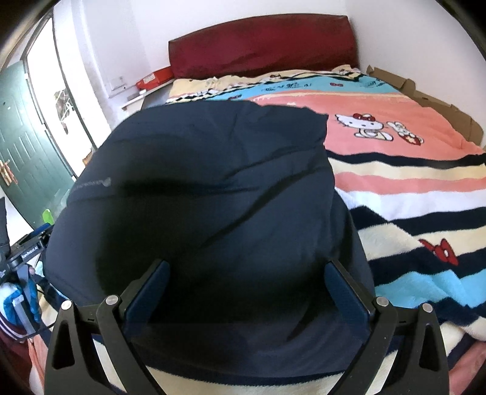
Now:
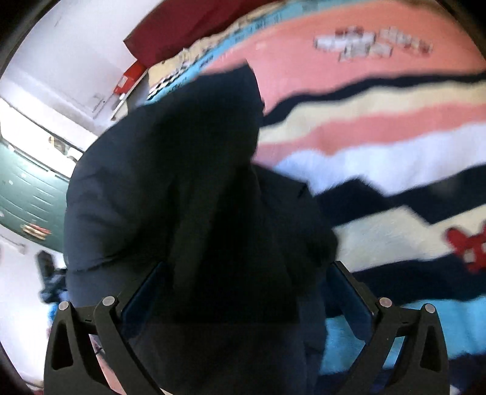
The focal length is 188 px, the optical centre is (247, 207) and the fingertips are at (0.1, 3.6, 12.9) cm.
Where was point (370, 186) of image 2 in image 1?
[372, 211]
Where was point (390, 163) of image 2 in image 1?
[383, 204]
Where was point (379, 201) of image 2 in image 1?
[378, 220]
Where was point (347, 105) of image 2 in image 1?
[358, 165]
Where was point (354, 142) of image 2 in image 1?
[362, 188]
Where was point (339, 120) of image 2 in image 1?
[352, 173]
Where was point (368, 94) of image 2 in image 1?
[373, 162]
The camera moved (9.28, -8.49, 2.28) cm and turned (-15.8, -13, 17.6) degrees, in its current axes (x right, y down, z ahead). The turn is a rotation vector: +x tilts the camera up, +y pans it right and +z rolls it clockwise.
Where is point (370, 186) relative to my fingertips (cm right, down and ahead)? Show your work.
In image 1: (372, 211)
Lens distortion: too large to triangulate
Depth ≈ 13.3 cm
Right of the camera ≈ 10.4 cm
Down from the camera ≈ -1.8 cm
Offset = (right, down, depth) − fingertips = (10.4, -1.8, 13.3) − (0.1, 3.6, 12.9) = (10.3, -5.4, 0.4) cm
Between the fingers? no
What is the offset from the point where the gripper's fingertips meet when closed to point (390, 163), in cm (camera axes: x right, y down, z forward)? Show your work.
In image 1: (383, 204)
Lens distortion: too large to triangulate
Depth ≈ 13.5 cm
Right of the camera ≈ 13.4 cm
Down from the camera ≈ -4.1 cm
Offset = (right, down, depth) − fingertips = (13.4, -4.1, 13.5) − (0.1, 3.6, 12.9) = (13.3, -7.7, 0.6) cm
Between the fingers? no
